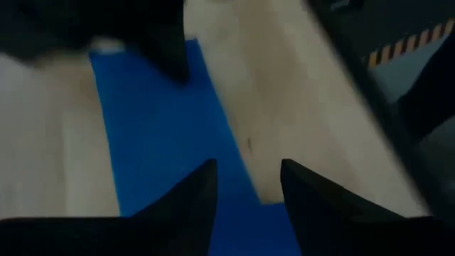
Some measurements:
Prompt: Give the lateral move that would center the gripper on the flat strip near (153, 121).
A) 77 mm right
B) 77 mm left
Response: B)

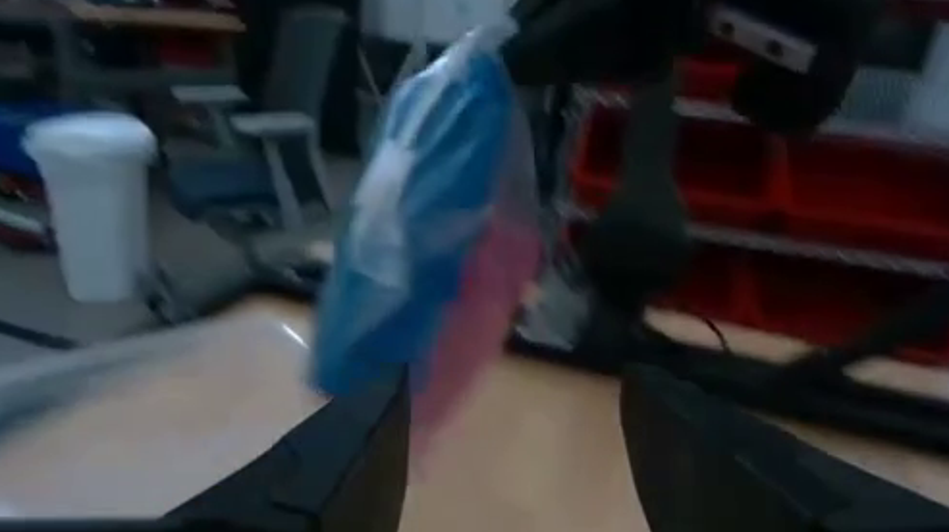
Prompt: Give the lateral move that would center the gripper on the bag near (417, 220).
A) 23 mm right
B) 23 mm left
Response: B)

